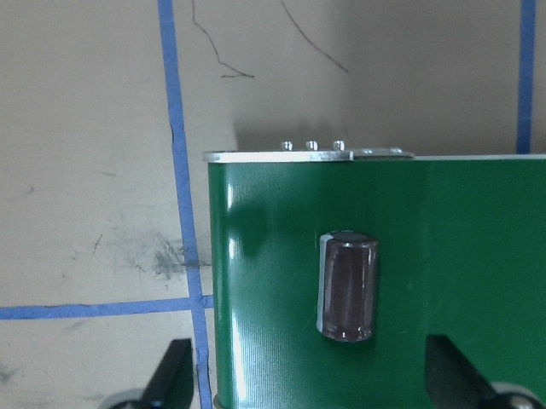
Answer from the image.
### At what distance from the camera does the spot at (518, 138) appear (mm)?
Around 280 mm

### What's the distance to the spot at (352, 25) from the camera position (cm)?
Around 27.0 cm

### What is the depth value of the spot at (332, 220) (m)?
Around 0.221 m

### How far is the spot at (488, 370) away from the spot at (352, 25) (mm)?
Around 238 mm

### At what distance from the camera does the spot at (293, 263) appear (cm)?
Around 22.6 cm

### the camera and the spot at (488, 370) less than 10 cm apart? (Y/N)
N

